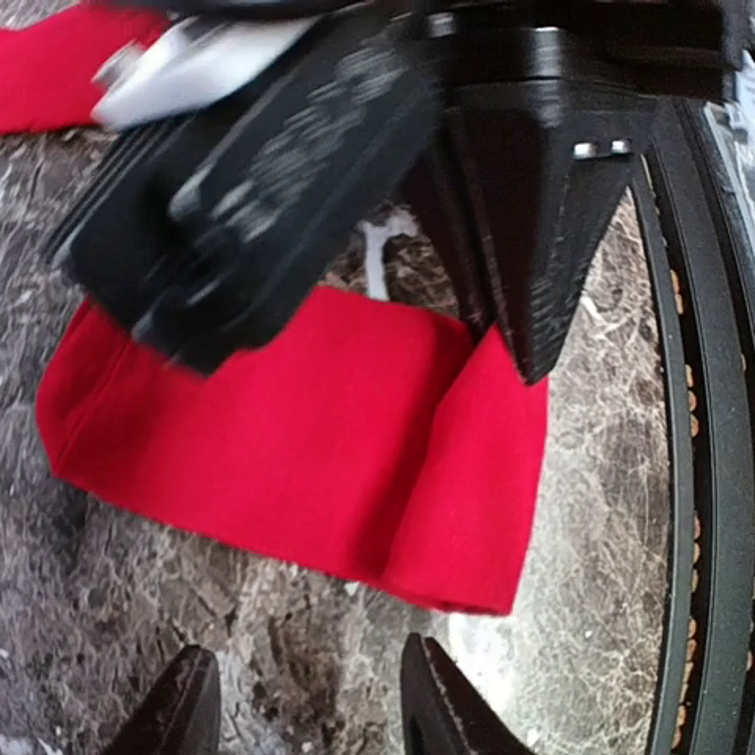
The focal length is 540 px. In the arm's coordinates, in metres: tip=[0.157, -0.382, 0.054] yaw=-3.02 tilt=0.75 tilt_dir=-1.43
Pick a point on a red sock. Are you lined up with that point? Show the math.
Red sock: at (365, 449)
Going straight down, the gripper lands at: (311, 629)
Offset right in the picture ≈ 0.015 m
Offset up in the picture ≈ 0.048 m
Picture right, in the arm's axes = (cos(yaw), sin(yaw)) = (cos(-3.02), sin(-3.02)) = (-0.993, -0.121)
Picture up, in the arm's axes = (-sin(yaw), cos(yaw)) = (0.121, -0.993)
Move = offset right × picture right + offset up × picture up = 0.015 × (-0.993, -0.121) + 0.048 × (0.121, -0.993) = (-0.009, -0.049) m
New position = tip + move = (0.157, -0.382) + (-0.009, -0.049) = (0.148, -0.431) m
Length of the move = √((-0.009)² + (-0.049)²) = 0.050 m
Lined up (within 0.02 m)? 0.050 ≥ 0.02, so no
